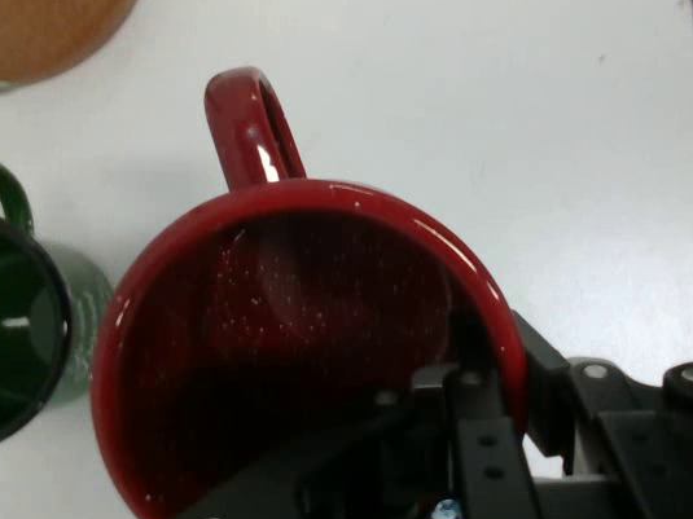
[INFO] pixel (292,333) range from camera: 23.0 cm
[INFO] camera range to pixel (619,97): 36.7 cm
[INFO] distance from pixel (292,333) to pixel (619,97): 22.2 cm
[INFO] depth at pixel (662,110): 36.6 cm
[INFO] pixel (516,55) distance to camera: 37.0 cm
